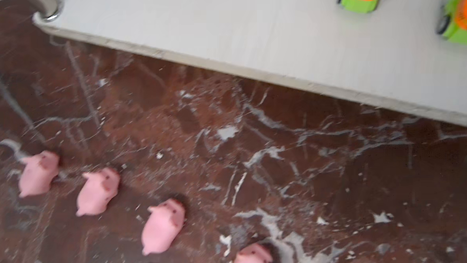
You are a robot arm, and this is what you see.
**Does the pale-pink pig at (41, 166) need to move down or up in the image so that it reaches the pink pig at (165, 222)?
(1) up
(2) down**
2

**To put the pink pig at (165, 222) where the pale-pink pig at (41, 166) is, should it go right or left in the photo?
(1) left
(2) right**
1

**Is the measured width of the pink pig at (165, 222) above 1.9 cm?
(1) No
(2) Yes**
2

